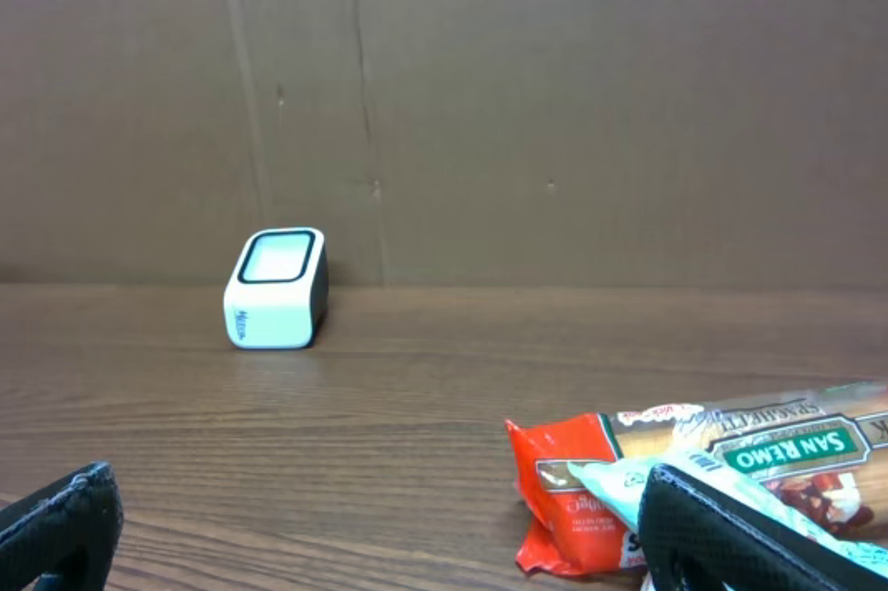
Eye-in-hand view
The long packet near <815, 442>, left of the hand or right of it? Right.
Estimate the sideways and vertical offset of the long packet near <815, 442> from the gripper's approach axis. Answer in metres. Right: 0.236 m, down: 0.120 m.
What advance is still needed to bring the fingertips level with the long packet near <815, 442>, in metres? 0.160 m.
